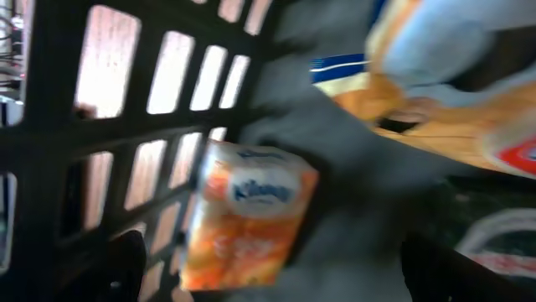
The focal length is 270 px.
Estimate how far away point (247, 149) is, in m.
0.13
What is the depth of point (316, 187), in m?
0.15
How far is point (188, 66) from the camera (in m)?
0.09
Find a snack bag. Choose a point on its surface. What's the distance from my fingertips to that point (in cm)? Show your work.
Where the fingertips would meet: pixel (267, 248), depth ≈ 9.5 cm
Snack bag: pixel (257, 179), depth ≈ 11.8 cm
Ahead = object depth - fingertip depth = 11.8 - 9.5 = 2.3 cm
Right of the fingertips ≈ -0.4 cm
Down from the fingertips ≈ -2.1 cm
Distance = sqrt(ahead^2 + right^2 + down^2) = sqrt(2.3^2 + (-0.4)^2 + (-2.1)^2) = 3.1 cm
